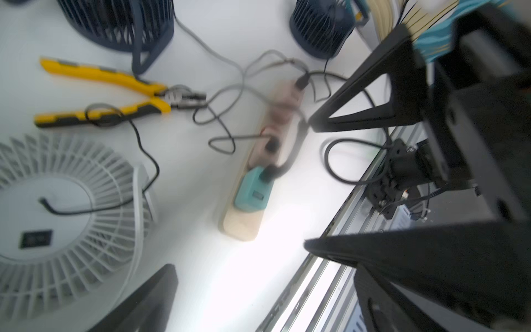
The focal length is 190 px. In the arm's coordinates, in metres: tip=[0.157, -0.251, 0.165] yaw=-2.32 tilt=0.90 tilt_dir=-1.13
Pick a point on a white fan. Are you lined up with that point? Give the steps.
White fan: pixel (61, 255)
Going straight down, the gripper lands at: (212, 250)
Gap right in the image ≈ -0.117 m
Gap up in the image ≈ 0.004 m
Image right, in the arm's axes = (cos(yaw), sin(yaw)) = (cos(-2.32), sin(-2.32)) = (-0.681, -0.732)
Image up, in the arm's axes = (-sin(yaw), cos(yaw)) = (0.732, -0.681)
Move = gap right × image right + gap up × image up = -0.117 × (-0.681, -0.732) + 0.004 × (0.732, -0.681) = (0.083, 0.083) m
New position = tip + move = (0.157, -0.251) + (0.083, 0.083) = (0.240, -0.168) m
Length of the move = √(0.083² + 0.083²) = 0.117 m
Lined up (within 0.02 m)? 0.117 ≥ 0.02, so no
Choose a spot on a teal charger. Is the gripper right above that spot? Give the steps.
Teal charger: pixel (253, 194)
Going straight down, the gripper lands at: (212, 250)
Gap right in the image ≈ 0.024 m
Gap up in the image ≈ 0.054 m
Image right, in the arm's axes = (cos(yaw), sin(yaw)) = (cos(-2.32), sin(-2.32)) = (-0.681, -0.732)
Image up, in the arm's axes = (-sin(yaw), cos(yaw)) = (0.732, -0.681)
Move = gap right × image right + gap up × image up = 0.024 × (-0.681, -0.732) + 0.054 × (0.732, -0.681) = (0.023, -0.054) m
New position = tip + move = (0.157, -0.251) + (0.023, -0.054) = (0.180, -0.305) m
Length of the move = √(0.023² + (-0.054)²) = 0.059 m
Lined up (within 0.02 m)? 0.059 ≥ 0.02, so no
